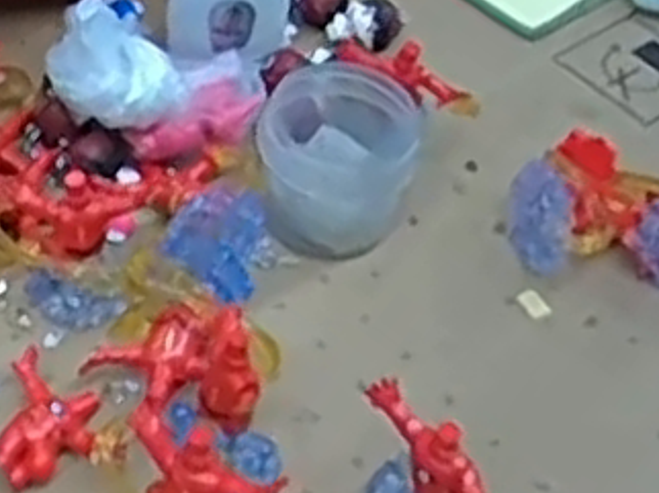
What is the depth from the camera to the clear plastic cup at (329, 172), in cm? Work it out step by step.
Edges: (333, 59), (333, 259)
Real size parallel to the image plane ≈ 7.0 cm
Size in the image = 259 - 59 = 200 px
Focal length ≈ 1340 px
Depth = focal length · real size / size in the image = 1340 · 7.0 / 200 = 46.9 cm
